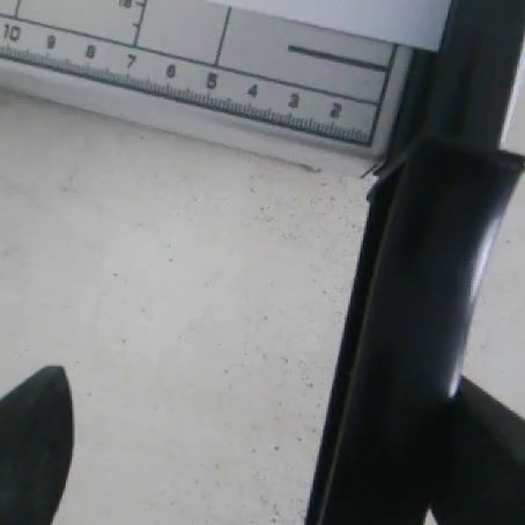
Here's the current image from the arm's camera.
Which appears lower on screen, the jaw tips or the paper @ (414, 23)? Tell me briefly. In the image, the jaw tips appear lower than the paper @ (414, 23).
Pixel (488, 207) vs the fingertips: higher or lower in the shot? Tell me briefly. Pixel (488, 207) is higher in the shot.
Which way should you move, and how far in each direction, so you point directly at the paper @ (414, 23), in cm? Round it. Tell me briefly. You'd go 4 cm to the right and 8 cm up.
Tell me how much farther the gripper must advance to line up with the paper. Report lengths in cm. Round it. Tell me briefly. 4 cm.
